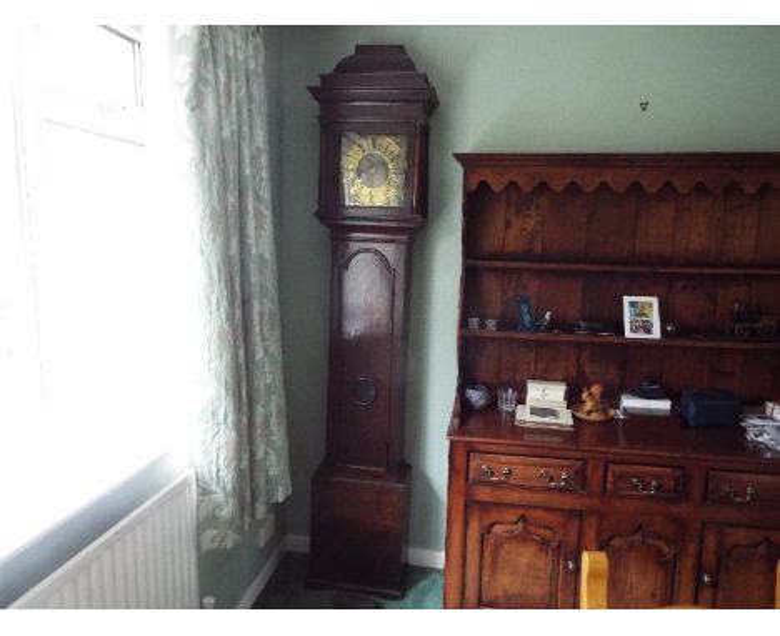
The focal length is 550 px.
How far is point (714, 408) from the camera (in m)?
2.020
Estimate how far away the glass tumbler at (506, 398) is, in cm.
222.9
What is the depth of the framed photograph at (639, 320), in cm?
217.0
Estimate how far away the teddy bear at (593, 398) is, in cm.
211.3
